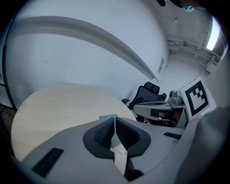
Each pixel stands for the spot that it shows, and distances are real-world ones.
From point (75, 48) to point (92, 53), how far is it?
230 millimetres

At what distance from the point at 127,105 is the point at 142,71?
105.0 centimetres

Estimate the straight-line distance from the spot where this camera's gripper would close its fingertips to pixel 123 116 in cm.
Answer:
40.4

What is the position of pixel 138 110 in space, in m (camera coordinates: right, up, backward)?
(0.066, -0.054, -0.142)

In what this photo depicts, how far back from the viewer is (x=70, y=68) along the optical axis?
21.29 inches

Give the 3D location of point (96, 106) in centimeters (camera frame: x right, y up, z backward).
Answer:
(-16.5, -13.3, -46.6)

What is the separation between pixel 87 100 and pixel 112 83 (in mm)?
611

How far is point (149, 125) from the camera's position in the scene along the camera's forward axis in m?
0.06

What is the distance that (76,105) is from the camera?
37.2cm

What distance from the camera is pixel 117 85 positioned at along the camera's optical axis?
1.09 metres

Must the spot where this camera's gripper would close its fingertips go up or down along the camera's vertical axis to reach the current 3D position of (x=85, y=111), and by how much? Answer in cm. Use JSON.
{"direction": "down", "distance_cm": 9.8}

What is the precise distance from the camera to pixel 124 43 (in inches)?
23.39

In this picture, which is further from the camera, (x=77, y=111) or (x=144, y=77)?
(x=144, y=77)

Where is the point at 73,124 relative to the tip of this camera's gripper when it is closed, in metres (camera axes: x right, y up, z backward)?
(-0.248, -0.141, -0.134)

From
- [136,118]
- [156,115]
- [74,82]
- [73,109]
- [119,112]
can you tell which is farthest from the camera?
[136,118]

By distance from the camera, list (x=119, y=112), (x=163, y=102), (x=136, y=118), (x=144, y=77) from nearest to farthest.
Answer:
(x=163, y=102), (x=119, y=112), (x=136, y=118), (x=144, y=77)

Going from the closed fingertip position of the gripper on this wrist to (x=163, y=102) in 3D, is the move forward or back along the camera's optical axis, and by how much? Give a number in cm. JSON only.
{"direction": "forward", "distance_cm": 2.9}

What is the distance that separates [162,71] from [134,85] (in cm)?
165.8

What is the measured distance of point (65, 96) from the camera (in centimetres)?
39.1

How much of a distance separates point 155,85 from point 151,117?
4.123 feet

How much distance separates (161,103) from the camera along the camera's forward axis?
0.462 ft

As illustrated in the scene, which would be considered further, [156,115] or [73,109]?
[73,109]

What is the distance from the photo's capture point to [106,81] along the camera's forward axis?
929 mm

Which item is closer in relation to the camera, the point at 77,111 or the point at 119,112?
the point at 77,111

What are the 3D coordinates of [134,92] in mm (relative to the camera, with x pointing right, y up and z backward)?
(582, -43, -1579)

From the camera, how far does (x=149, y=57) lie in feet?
3.23

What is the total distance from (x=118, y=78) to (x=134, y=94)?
36.03 inches
